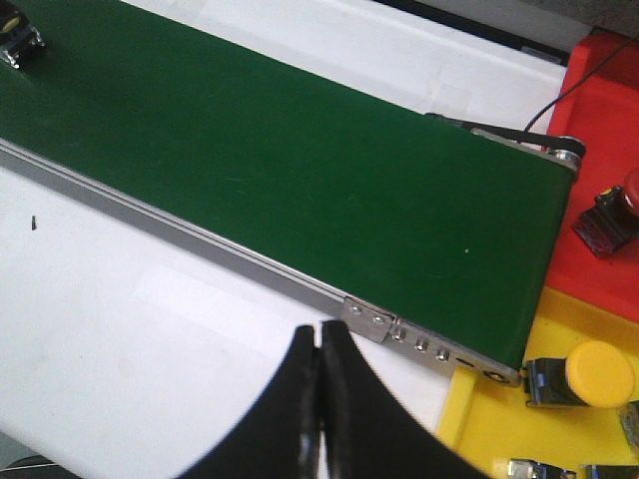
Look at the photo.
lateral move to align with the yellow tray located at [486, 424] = Right by 11 centimetres.
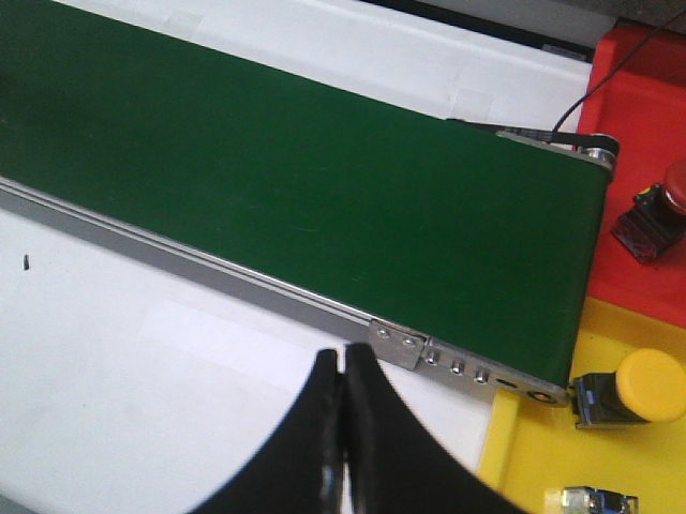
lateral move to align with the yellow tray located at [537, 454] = Right by 12 centimetres.
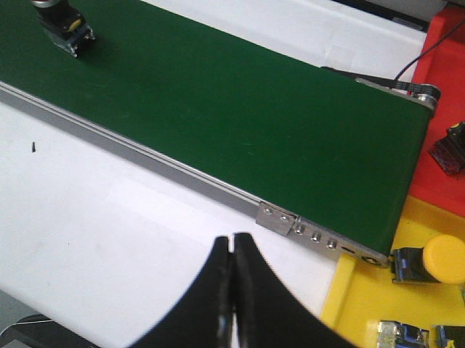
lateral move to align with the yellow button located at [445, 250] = Right by 16 centimetres.
